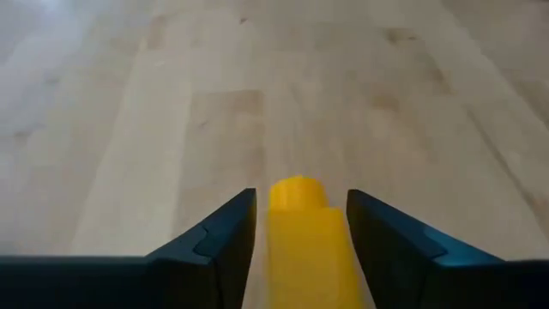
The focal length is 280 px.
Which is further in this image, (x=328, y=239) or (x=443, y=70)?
(x=443, y=70)

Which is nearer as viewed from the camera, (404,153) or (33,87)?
(404,153)

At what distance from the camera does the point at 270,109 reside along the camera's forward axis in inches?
7.27

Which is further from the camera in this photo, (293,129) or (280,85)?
(280,85)

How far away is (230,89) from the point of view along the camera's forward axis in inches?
7.67

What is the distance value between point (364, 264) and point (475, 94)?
0.583ft

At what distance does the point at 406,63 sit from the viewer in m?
0.22

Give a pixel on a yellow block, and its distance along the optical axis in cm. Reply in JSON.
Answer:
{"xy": [305, 249], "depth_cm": 10.4}

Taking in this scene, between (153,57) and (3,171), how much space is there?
0.12 meters

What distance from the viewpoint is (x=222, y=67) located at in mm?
209

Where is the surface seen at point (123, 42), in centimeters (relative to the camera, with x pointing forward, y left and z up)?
(22.4, 12.5, 9.4)

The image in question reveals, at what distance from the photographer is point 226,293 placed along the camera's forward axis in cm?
6.4

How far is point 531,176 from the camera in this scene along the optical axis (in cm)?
15.9

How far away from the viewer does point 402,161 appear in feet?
0.53

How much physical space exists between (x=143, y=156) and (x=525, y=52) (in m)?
0.31

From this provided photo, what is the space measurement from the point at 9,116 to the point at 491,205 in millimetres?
292

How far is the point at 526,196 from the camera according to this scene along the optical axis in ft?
0.50

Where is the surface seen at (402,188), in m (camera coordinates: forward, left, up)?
(0.152, -0.069, -0.017)
